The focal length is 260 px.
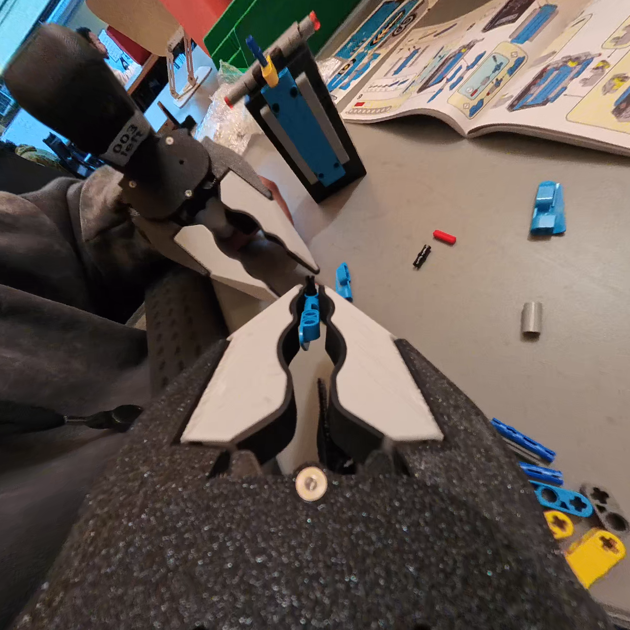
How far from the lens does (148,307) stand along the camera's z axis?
1.139 ft

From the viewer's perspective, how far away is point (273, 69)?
0.579ft

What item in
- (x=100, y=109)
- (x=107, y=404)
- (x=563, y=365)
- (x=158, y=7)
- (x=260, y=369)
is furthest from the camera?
(x=158, y=7)

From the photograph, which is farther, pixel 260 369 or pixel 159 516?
pixel 260 369

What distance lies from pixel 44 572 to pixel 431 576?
0.247m

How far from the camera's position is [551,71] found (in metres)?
0.172

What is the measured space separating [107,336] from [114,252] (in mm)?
107

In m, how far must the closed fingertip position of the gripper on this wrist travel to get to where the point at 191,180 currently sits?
0.136

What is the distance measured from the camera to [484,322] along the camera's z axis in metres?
0.147

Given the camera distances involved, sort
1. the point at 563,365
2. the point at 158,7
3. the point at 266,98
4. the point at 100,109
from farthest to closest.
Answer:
the point at 158,7 → the point at 266,98 → the point at 100,109 → the point at 563,365

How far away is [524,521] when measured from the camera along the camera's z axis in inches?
1.95

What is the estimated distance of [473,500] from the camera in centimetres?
5.2

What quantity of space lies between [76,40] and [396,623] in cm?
22.6

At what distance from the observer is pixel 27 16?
3.822 meters

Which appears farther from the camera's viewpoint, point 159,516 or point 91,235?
point 91,235

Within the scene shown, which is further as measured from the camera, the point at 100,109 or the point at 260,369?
the point at 100,109

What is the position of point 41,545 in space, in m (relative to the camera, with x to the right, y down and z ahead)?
(-0.169, 0.142, 0.163)

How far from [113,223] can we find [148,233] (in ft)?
0.517

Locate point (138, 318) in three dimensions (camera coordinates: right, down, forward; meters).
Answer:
(-0.278, 0.006, 0.417)

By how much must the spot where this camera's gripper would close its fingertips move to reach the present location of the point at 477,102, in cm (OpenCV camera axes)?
(12.4, -14.5, 4.7)

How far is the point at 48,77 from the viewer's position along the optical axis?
121 millimetres

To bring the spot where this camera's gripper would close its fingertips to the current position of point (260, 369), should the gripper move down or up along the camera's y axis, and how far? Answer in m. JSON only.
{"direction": "down", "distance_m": 0.032}

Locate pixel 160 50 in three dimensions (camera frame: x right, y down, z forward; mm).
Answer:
(-554, -950, 948)

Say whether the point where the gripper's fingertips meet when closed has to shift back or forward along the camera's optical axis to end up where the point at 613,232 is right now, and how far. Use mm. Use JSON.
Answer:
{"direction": "back", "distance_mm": 20}

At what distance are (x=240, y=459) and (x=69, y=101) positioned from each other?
18.3cm

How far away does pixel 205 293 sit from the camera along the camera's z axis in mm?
301

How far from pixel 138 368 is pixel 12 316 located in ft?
0.403
